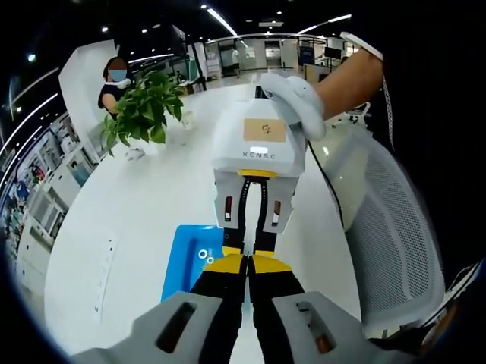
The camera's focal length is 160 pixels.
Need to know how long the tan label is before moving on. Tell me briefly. 0.026 meters, roughly.
